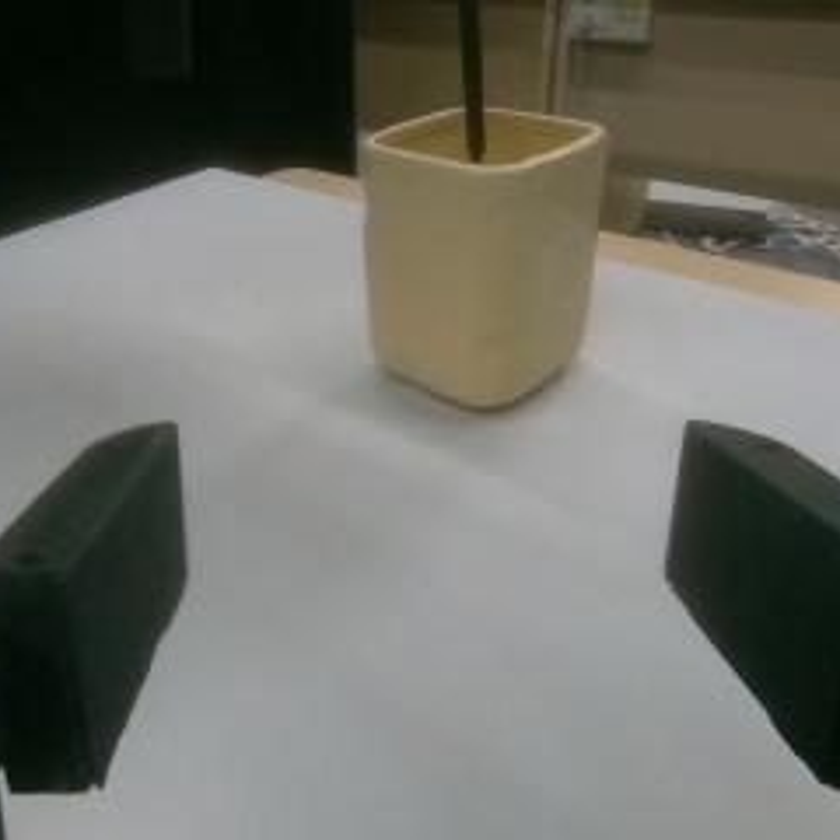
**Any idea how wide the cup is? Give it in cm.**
Somewhere near 9.8 centimeters.

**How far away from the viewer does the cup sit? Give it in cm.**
The cup sits about 28.7 centimeters away.

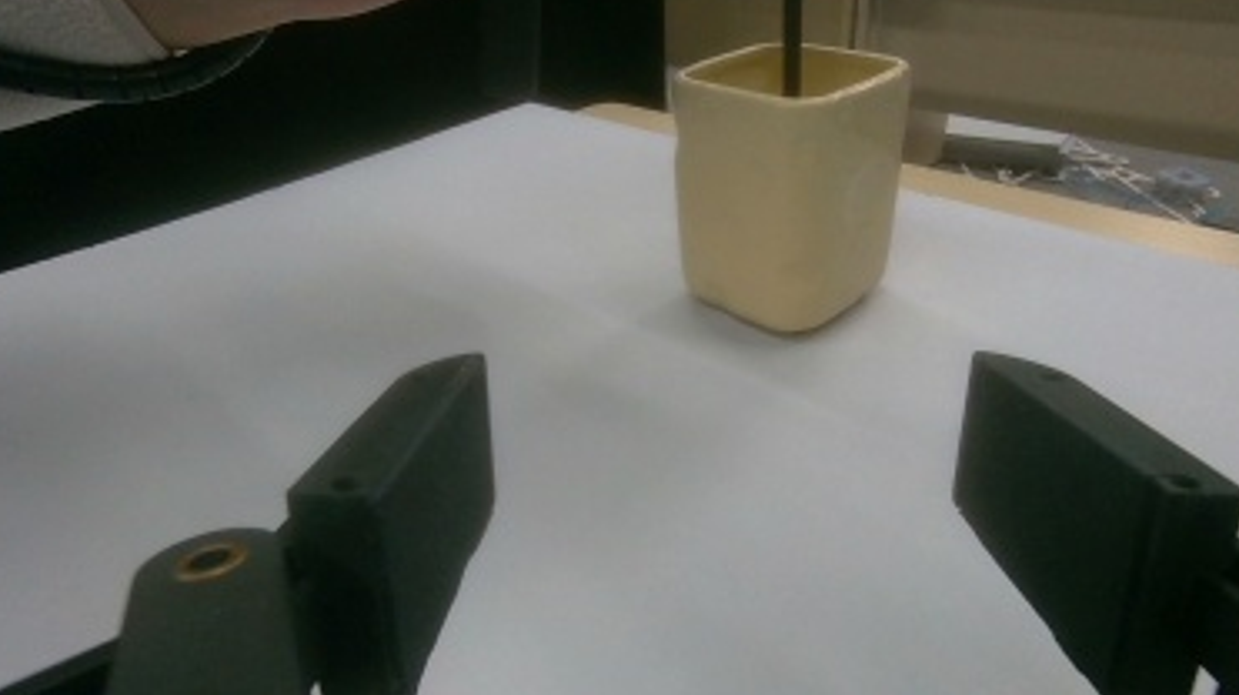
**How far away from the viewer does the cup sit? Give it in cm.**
The cup sits about 28.4 centimeters away.

